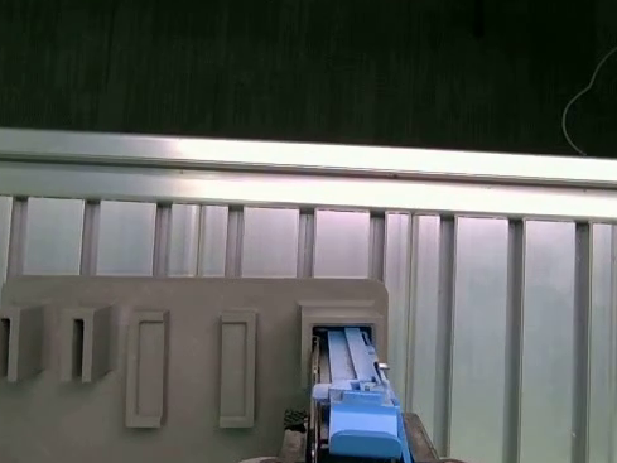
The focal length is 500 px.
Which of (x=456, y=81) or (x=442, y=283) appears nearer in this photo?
(x=442, y=283)

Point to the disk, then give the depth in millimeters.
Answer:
[356,405], 128 millimeters

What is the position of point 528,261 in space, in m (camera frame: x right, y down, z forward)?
(0.126, 0.017, 0.282)

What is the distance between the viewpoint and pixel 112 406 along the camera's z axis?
0.268 m

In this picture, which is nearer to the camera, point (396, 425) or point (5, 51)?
point (396, 425)

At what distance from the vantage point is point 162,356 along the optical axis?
264 millimetres

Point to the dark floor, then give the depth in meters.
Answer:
(300, 15), 1.098 meters

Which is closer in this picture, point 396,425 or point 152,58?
point 396,425

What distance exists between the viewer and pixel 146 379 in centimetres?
26.3

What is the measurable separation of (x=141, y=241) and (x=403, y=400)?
0.169 meters

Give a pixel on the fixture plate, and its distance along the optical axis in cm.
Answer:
[111, 432], 26.9 cm

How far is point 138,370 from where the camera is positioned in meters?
0.263

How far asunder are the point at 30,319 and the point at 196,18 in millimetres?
993

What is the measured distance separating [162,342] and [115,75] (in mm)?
978

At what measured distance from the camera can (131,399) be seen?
0.855ft

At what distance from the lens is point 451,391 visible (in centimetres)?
27.9

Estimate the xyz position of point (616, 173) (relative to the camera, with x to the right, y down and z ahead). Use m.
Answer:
(0.179, -0.034, 0.281)

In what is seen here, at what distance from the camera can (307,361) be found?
0.736ft

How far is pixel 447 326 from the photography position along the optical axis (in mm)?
281

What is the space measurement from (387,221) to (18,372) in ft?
0.666
